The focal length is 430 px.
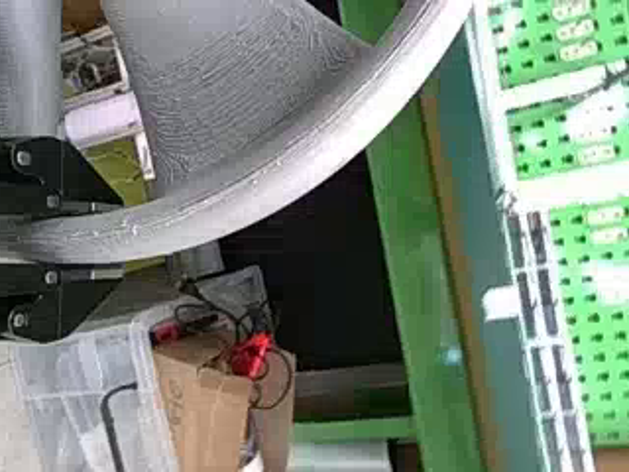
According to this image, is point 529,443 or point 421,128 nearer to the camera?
point 529,443

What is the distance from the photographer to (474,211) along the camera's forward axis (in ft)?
0.98

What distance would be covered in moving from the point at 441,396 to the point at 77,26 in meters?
1.17

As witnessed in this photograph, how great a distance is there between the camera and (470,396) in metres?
0.42

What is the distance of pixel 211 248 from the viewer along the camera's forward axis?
49.97 inches

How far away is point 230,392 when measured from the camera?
0.70m

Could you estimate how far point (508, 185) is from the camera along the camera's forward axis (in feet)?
1.09

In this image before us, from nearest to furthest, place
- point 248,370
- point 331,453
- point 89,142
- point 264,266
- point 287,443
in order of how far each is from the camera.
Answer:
point 248,370 < point 287,443 < point 89,142 < point 331,453 < point 264,266

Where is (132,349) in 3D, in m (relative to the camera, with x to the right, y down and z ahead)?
(-0.301, 0.187, 0.682)

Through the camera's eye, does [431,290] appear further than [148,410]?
No

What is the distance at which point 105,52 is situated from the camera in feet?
3.09

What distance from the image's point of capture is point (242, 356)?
0.77 meters

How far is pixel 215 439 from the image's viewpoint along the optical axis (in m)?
0.71

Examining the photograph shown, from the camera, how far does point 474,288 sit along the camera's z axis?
0.988ft

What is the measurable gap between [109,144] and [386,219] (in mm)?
767

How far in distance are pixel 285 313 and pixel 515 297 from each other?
1.05 m

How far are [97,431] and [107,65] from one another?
0.78 metres

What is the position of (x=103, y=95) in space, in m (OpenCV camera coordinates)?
(-0.474, -0.315, 0.925)

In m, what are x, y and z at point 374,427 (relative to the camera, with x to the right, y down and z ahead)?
(0.154, 0.500, 1.106)

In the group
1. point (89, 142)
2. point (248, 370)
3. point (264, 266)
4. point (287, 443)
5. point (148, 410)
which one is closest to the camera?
point (148, 410)

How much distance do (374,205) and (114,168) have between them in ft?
2.26

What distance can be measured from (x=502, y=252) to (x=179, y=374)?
23.87 inches

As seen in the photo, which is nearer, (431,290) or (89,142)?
(431,290)
